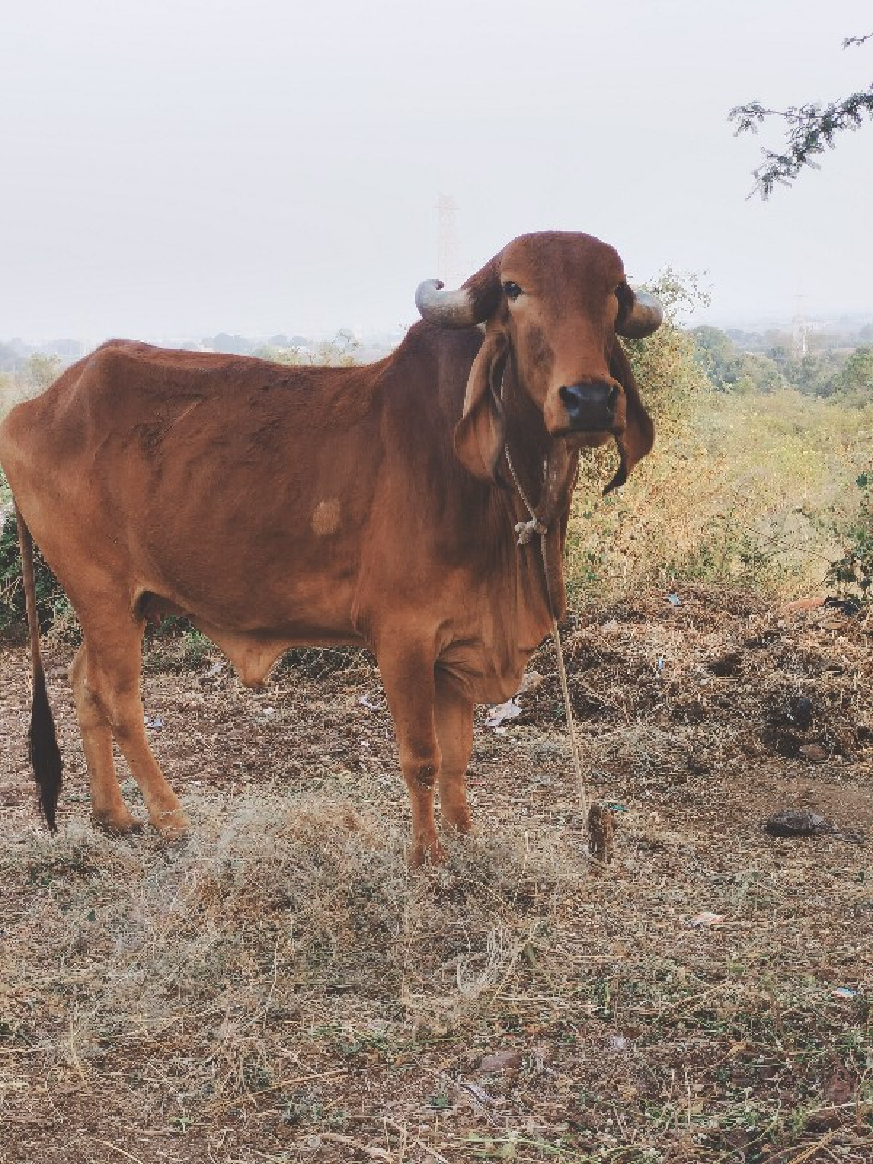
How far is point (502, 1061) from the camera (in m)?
3.03
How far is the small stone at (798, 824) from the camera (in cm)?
466.8
